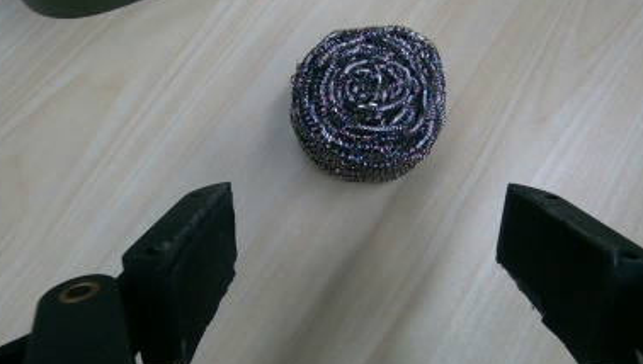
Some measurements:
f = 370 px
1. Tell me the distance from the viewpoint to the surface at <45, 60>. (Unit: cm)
17.6 centimeters
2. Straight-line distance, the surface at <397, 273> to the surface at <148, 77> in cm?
14.1 centimeters
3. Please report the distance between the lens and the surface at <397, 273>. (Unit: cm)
14.9 centimeters
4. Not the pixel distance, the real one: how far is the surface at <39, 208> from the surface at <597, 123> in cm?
24.7 centimeters
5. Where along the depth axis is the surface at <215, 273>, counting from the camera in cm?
8.4 centimeters
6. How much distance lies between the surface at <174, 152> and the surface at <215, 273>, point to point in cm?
9.5 centimeters
